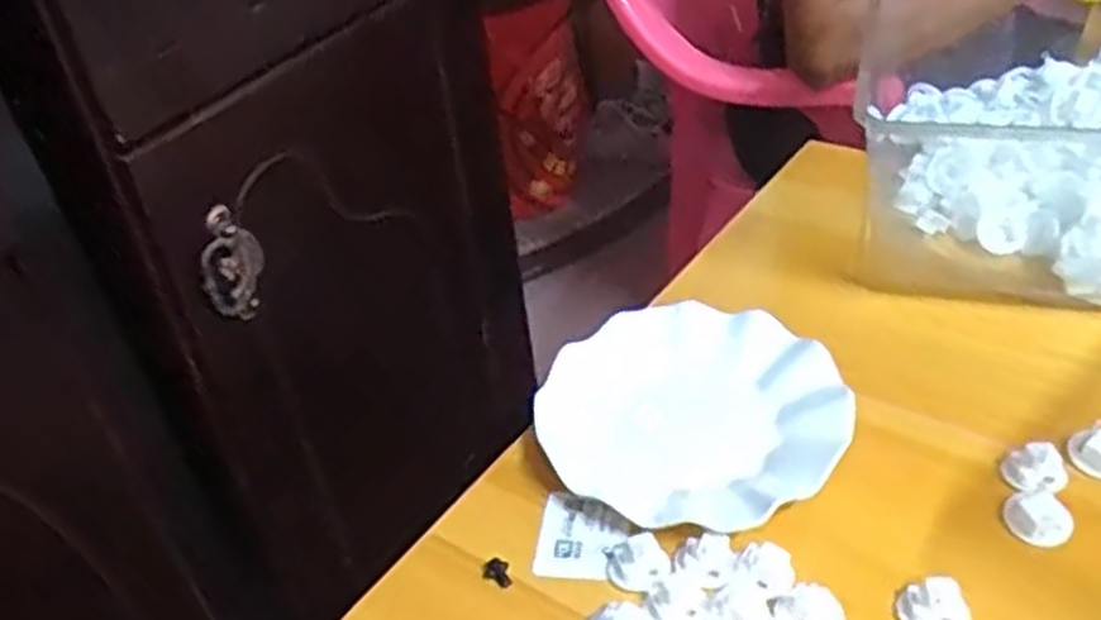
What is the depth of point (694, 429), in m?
0.579
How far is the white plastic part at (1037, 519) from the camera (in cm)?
51.7
